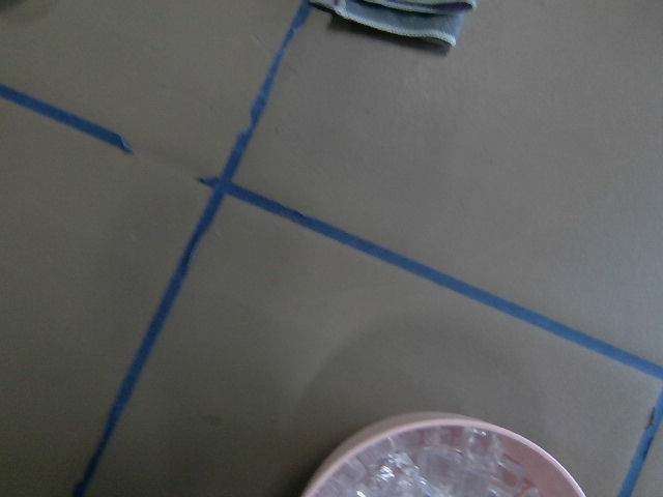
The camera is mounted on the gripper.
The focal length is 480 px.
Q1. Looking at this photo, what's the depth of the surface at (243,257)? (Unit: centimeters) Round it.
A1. 38 cm

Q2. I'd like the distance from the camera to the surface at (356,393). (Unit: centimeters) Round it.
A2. 38 cm

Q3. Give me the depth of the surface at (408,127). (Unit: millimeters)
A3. 386 mm

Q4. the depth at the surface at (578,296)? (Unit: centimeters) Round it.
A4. 39 cm

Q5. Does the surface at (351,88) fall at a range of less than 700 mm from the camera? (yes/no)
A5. yes

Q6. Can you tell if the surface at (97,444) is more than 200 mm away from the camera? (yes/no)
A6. yes

